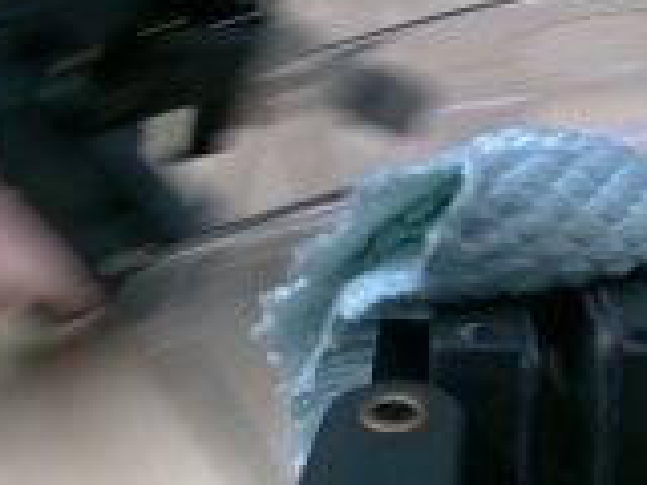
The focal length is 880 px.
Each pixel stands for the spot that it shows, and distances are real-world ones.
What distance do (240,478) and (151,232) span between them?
0.307ft

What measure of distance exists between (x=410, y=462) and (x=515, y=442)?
16 mm

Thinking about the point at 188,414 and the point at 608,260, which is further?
the point at 188,414

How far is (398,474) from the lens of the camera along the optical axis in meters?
0.064

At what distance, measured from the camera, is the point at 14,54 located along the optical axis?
22.5 cm

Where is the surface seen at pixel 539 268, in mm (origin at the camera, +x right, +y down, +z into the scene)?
(22, 3, 86)

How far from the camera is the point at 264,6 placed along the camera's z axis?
28.7 cm

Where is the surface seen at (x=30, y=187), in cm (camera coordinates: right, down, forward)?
(-7.1, -1.4, 22.7)

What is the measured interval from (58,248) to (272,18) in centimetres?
10.3

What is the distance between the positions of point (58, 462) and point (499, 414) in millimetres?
249

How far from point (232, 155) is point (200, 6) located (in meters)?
0.133

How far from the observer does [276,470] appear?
0.270 metres

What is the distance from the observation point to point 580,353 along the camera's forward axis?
3.24 inches

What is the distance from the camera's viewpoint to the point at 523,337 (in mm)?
78

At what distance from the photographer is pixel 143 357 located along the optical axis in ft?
1.058

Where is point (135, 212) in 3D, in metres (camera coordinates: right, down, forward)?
(-0.044, -0.007, 0.219)

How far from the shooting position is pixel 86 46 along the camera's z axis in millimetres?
219

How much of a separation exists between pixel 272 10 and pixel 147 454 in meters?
0.148

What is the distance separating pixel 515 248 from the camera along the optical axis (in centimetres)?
8.6
